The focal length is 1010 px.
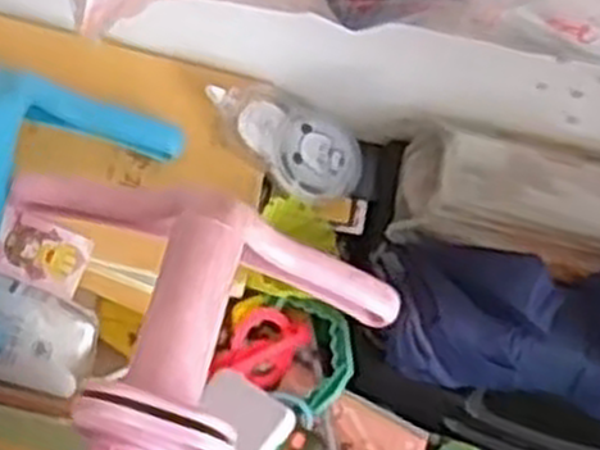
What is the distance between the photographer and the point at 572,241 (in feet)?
2.072

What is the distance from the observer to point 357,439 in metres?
0.627

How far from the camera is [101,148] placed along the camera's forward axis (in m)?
0.616

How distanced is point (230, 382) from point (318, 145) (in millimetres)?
160

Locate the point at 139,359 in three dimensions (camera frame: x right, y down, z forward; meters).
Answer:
(-0.072, 0.060, 0.450)

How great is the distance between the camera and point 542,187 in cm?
63.1

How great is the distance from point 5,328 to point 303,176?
207mm

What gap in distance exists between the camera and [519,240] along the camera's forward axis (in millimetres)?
637

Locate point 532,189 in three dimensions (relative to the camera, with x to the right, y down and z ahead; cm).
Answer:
(13.1, -2.2, 63.2)

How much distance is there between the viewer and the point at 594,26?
43.6cm

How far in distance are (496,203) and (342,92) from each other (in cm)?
11.6

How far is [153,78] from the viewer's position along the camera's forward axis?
0.624m

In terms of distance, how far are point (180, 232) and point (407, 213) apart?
208 millimetres

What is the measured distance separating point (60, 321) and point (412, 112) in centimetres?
26.3

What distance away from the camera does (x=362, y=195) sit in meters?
0.662

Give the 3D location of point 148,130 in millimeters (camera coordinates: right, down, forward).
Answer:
(-92, -57, 605)

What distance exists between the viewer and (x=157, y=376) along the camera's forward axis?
1.446 ft
